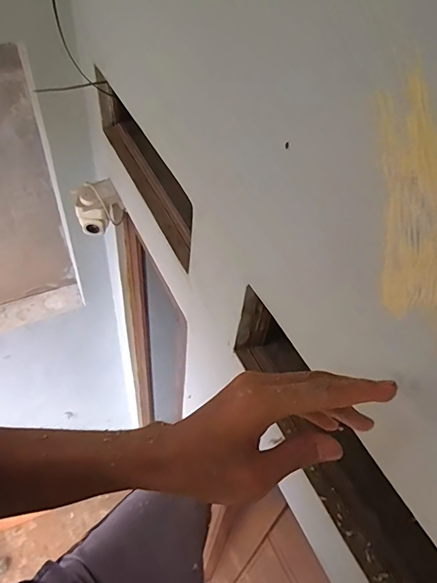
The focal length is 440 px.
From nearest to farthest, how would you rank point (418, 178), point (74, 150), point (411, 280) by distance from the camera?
point (418, 178) < point (411, 280) < point (74, 150)

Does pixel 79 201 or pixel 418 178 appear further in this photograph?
pixel 79 201

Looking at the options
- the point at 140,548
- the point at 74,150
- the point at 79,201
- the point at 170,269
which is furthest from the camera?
the point at 170,269

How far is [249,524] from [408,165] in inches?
58.69

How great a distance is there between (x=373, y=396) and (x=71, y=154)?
3.918 ft

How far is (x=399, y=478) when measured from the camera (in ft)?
1.099

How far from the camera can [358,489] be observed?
0.516 m

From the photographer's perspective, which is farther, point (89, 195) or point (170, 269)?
point (170, 269)

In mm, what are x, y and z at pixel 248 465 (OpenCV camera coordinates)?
(18, 106, 276)

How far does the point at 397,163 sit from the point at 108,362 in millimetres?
1594

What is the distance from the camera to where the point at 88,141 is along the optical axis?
48.29 inches

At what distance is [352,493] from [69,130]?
3.616 ft

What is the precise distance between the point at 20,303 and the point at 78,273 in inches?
10.18

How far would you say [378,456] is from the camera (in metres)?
0.348

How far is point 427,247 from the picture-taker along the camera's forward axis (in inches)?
10.48

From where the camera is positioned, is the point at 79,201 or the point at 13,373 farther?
the point at 13,373

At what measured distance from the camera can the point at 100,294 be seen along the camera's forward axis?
1.574 m

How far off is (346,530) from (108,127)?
87.0cm

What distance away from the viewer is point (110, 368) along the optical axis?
173.0cm

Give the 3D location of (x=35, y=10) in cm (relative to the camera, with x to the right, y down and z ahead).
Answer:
(-39.2, -60.1, 91.4)

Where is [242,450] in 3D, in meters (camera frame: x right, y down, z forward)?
(0.015, 0.098, 0.277)

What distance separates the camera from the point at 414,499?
0.325m

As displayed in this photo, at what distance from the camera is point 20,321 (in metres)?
1.547
